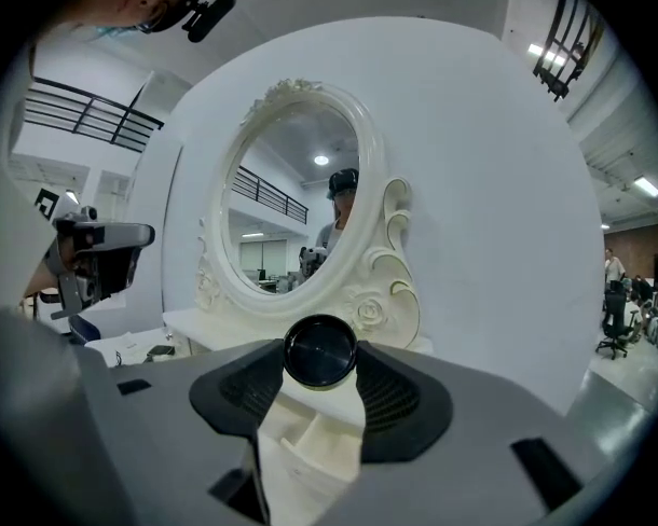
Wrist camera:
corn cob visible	no
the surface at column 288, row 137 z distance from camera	16.0 inches
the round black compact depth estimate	3.8 inches
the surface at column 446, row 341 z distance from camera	9.6 inches
